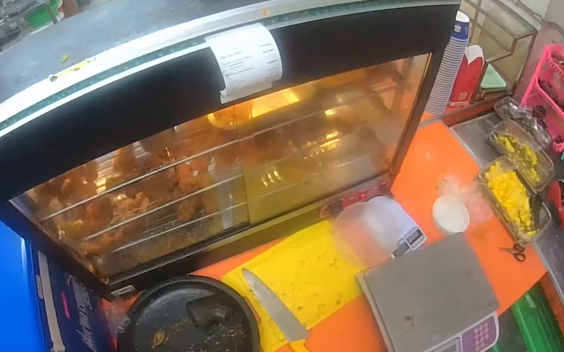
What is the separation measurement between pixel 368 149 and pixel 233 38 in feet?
2.056

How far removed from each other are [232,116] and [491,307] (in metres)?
0.780

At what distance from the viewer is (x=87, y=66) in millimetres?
367

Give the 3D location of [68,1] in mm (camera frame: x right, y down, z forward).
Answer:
(-2393, -2238, 3206)

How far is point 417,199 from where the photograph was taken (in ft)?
3.365

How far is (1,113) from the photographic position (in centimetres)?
33.6

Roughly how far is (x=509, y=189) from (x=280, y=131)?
858 millimetres

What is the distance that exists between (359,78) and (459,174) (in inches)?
22.63

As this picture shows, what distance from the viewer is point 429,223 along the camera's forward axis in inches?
38.42

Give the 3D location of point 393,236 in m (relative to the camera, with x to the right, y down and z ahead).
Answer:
(0.322, 0.160, 0.937)

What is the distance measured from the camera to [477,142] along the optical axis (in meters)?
1.169

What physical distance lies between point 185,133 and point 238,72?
323 mm

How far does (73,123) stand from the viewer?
0.411 m

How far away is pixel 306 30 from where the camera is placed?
929mm

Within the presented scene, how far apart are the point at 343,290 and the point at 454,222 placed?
409 millimetres

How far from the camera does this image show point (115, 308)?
2.511ft

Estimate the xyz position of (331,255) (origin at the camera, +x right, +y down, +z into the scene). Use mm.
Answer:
(140, 212, 924)

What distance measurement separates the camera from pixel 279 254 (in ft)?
2.999
